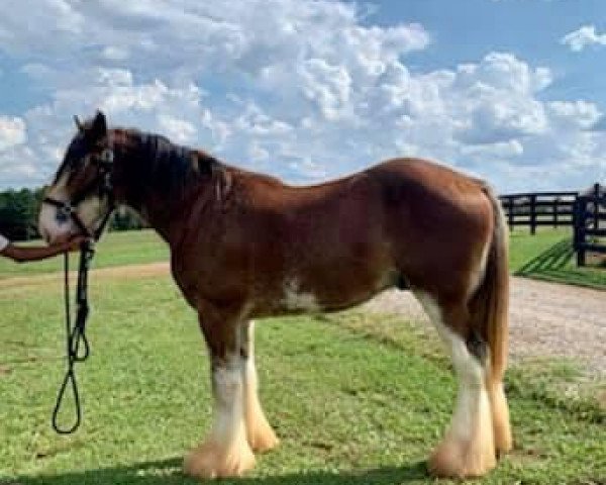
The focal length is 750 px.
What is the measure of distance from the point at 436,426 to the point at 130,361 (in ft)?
13.8

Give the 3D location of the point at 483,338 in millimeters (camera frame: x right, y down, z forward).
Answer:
(1083, 579, 4516)

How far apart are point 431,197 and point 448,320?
2.38 feet

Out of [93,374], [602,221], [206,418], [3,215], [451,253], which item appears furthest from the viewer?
[3,215]

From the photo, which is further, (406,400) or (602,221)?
(602,221)

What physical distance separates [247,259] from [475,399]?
61.6 inches

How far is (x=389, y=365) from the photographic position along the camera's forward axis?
24.5ft

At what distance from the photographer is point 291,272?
14.6 feet

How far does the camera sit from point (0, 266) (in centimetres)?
3092

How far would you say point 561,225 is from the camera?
89.2 ft

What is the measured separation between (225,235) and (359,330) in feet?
17.5

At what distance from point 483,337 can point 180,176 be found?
2.11 m

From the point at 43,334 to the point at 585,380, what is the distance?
24.6 feet

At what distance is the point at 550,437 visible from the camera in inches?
200

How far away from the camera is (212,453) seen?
4.61 m

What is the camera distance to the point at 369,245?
440cm

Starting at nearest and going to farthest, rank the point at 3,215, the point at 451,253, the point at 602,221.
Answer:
the point at 451,253
the point at 602,221
the point at 3,215

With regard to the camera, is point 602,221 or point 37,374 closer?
point 37,374

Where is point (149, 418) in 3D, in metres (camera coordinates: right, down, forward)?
(-1.23, 1.42, 6.07)

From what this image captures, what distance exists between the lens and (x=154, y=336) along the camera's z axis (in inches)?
399

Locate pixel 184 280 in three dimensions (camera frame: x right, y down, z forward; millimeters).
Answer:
(-732, 234, 4637)

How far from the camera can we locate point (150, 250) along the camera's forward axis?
32.2 meters

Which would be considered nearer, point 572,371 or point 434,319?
point 434,319
